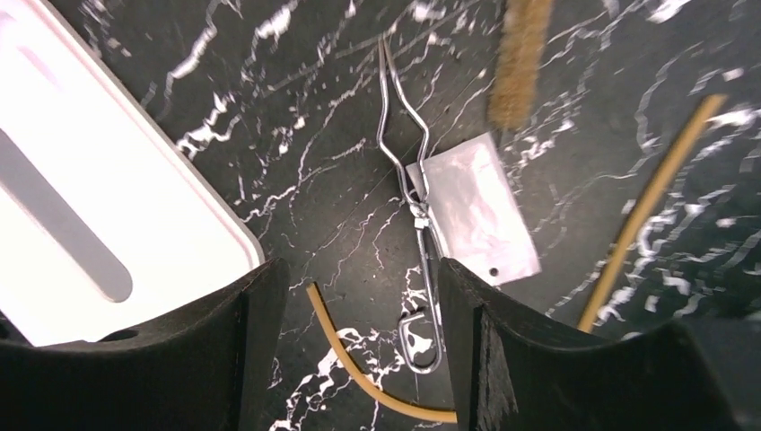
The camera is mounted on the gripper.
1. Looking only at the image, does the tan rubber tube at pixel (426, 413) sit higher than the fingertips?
No.
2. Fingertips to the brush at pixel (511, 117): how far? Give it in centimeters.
The fingertips are 14.9 centimeters from the brush at pixel (511, 117).
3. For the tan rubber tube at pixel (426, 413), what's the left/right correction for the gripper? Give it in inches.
Best guess: 1.7 inches to the right.
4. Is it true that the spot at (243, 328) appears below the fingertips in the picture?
Yes.
